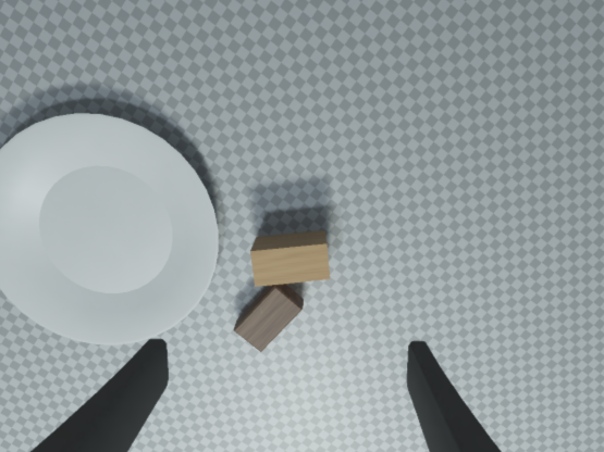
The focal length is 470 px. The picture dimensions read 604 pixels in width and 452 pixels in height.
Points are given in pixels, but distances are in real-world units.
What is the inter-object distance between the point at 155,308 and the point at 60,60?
23.8 cm

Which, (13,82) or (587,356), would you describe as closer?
(13,82)

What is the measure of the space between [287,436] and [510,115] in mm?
397

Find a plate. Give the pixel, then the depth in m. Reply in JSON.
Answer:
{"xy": [97, 228], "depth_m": 0.456}

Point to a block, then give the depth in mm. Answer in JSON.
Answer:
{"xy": [290, 258], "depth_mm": 412}

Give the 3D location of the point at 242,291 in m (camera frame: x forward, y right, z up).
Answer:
(0.473, -0.059, -0.066)

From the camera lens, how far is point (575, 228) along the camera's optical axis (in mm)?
454

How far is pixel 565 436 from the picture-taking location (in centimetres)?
50.8

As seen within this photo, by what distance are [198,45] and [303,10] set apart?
3.77 inches

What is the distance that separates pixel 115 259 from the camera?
18.23 inches

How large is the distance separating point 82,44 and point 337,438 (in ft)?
1.513

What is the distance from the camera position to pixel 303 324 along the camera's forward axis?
0.481 meters

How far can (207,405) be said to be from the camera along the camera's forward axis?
0.503 meters

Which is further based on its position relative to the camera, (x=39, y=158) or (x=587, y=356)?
(x=587, y=356)

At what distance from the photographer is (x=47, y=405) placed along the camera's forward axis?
1.657 feet

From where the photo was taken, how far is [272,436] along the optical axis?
1.677 ft

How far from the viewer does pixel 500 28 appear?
16.32 inches

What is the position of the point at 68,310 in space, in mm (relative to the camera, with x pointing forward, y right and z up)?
(466, -226, -82)

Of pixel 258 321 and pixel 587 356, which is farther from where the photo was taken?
pixel 587 356
